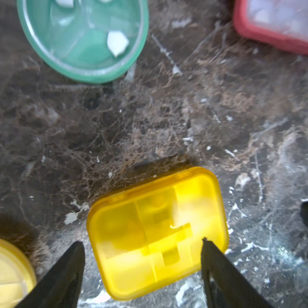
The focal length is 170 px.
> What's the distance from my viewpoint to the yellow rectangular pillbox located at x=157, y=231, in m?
0.121 meters
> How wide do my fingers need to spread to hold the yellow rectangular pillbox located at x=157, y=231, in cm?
9.6 centimeters
